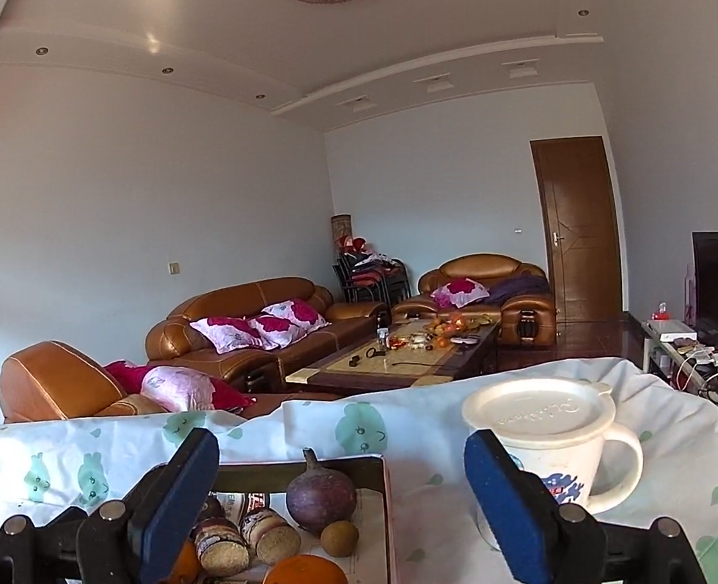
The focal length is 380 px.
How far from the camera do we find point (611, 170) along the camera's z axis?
3458mm

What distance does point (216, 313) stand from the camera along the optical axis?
9.062 feet

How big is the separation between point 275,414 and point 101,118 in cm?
307.0

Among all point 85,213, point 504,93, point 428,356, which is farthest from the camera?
point 504,93

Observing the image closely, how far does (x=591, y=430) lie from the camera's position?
16.1 centimetres

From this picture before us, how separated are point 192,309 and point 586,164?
4.330 m

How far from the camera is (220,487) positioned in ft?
0.894

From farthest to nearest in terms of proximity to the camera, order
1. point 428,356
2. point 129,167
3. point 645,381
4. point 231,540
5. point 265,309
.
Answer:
point 265,309
point 129,167
point 428,356
point 645,381
point 231,540

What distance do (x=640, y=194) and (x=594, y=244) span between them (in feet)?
3.164

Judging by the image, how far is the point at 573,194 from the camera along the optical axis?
371.5 cm

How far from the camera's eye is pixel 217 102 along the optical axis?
329.4 centimetres

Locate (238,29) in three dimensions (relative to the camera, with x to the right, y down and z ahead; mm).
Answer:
(-921, -2150, 2369)

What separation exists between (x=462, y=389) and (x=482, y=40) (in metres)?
3.827

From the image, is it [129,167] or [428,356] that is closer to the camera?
[428,356]

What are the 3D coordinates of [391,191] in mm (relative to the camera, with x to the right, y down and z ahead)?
(418, -1262, 4597)

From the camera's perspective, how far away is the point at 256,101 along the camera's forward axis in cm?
368.3

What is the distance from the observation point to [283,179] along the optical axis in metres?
4.128

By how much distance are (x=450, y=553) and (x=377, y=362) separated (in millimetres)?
1612

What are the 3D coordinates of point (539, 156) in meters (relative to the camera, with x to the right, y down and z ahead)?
(2.100, -1.613, 3.817)

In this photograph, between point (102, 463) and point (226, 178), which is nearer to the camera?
point (102, 463)

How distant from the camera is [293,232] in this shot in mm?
4179

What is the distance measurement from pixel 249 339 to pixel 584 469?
8.066 ft
